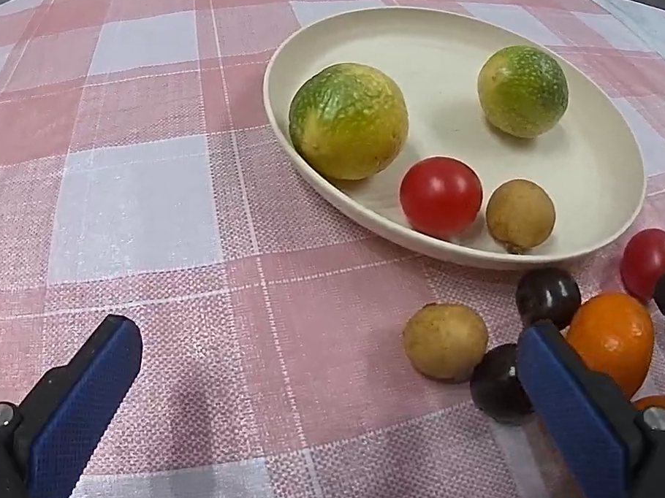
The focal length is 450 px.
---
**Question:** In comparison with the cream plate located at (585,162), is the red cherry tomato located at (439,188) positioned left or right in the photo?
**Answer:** left

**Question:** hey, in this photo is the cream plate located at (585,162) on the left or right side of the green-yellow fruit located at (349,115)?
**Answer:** right

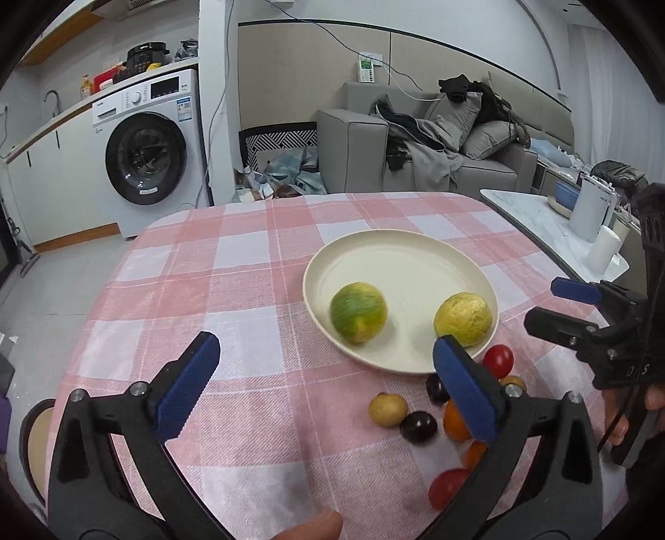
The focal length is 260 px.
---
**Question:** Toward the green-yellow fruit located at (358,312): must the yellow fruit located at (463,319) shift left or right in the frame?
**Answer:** left

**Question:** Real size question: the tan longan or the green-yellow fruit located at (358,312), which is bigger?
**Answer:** green-yellow fruit

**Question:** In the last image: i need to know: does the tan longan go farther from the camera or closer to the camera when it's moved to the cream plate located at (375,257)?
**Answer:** farther

